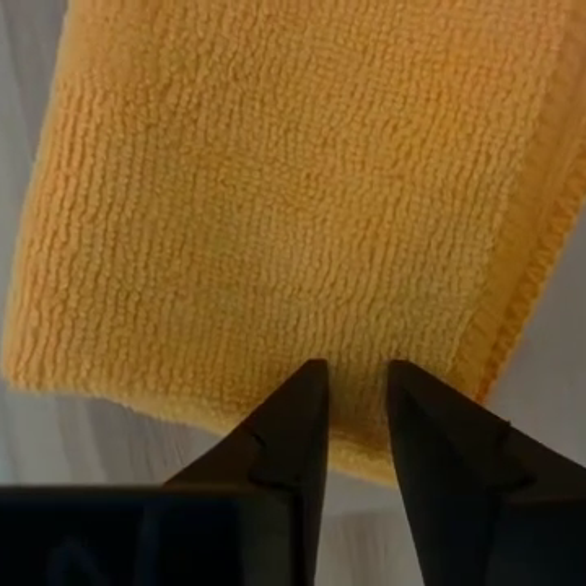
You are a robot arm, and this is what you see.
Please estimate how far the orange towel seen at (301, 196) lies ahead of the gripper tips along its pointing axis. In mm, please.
9 millimetres in the pointing direction.
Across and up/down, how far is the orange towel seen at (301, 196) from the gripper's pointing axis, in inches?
It's 0.5 inches to the left and 1.5 inches up.
